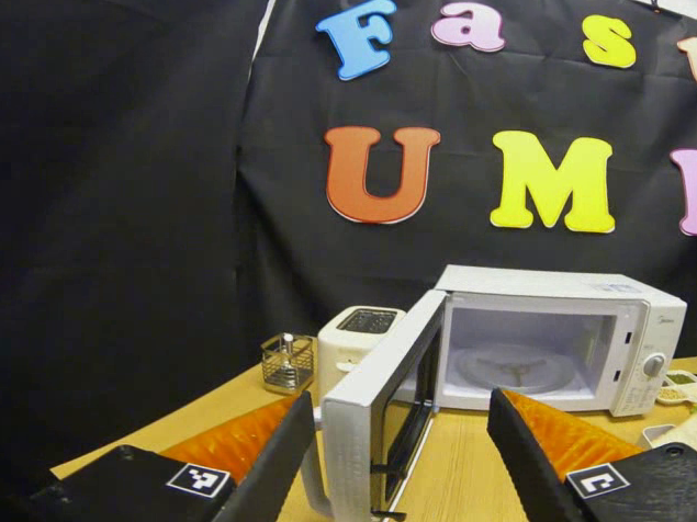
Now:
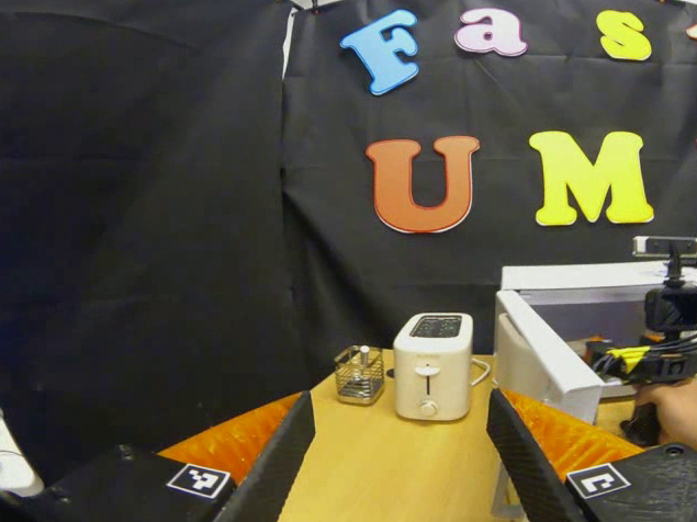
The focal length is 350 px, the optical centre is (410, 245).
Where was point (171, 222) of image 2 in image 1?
[123, 194]
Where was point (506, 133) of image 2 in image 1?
[470, 128]
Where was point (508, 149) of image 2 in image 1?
[470, 145]
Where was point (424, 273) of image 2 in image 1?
[368, 265]
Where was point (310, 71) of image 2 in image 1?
[281, 52]
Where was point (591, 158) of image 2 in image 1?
[555, 162]
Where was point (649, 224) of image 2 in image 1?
[608, 235]
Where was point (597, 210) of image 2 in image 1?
[555, 215]
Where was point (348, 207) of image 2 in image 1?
[300, 191]
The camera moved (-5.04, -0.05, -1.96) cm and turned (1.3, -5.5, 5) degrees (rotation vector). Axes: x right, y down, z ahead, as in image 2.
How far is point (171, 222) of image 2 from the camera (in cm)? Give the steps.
Match in image 1: (123, 194)
Lens distortion: too large to triangulate
Depth by eye ≈ 66.8 cm
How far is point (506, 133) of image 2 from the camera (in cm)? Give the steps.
Match in image 1: (470, 128)
Lens distortion: too large to triangulate
Depth by eye ≈ 88.3 cm
